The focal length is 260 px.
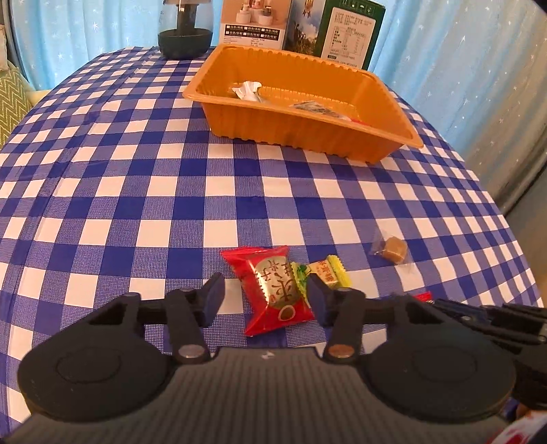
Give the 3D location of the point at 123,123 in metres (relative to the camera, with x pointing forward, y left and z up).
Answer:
(0.285, 0.190, 0.123)

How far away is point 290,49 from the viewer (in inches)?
19.35

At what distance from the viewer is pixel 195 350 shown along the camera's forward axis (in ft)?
0.195

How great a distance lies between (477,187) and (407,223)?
24.6 centimetres

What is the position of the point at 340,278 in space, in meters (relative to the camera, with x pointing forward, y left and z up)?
(0.187, -0.057, -0.049)

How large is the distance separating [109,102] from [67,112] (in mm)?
78

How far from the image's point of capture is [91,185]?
8.46 inches

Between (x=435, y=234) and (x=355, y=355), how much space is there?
0.258 meters

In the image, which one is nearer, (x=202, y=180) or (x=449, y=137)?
(x=202, y=180)

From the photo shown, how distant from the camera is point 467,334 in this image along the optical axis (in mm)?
54

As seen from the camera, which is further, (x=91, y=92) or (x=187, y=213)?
(x=91, y=92)

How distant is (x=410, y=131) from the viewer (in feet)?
0.869

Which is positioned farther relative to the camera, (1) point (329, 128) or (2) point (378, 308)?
(1) point (329, 128)

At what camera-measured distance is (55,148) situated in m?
0.238

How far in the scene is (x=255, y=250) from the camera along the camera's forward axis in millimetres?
185

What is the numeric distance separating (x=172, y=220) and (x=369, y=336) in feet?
0.612

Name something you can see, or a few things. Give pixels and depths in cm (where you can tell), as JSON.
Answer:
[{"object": "yellow-green candy", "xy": [330, 278]}, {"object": "large red snack packet", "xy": [273, 290], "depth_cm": 15.4}]

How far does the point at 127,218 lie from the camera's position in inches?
7.89
